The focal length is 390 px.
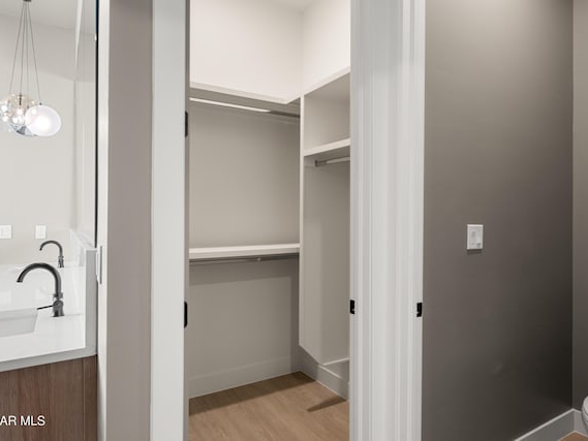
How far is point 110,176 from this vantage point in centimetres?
90

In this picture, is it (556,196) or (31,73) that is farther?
(31,73)

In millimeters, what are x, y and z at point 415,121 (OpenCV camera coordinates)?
(420, -341, 1326)

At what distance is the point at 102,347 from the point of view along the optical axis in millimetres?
1048

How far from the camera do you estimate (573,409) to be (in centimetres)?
207

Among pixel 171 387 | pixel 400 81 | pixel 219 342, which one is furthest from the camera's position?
pixel 219 342

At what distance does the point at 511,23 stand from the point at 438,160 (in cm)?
83

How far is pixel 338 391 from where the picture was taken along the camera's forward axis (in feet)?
8.55

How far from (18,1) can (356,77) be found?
2754mm

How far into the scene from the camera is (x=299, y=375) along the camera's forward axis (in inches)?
114

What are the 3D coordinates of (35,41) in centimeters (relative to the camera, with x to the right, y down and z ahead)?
(-193, -134, 296)

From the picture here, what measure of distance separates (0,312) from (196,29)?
197 centimetres

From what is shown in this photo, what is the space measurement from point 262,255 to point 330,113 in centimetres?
105

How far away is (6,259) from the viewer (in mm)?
2999

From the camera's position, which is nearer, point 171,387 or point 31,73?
point 171,387

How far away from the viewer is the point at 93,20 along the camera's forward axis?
1463 millimetres

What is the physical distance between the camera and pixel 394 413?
1.32m

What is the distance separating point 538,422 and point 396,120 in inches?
67.1

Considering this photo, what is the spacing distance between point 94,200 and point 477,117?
1.52 metres

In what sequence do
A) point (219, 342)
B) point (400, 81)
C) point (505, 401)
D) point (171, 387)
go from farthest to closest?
point (219, 342), point (505, 401), point (400, 81), point (171, 387)

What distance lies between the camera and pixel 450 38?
4.85 feet

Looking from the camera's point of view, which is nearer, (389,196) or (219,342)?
(389,196)

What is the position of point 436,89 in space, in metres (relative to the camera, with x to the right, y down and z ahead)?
(0.53, -0.49, 1.43)
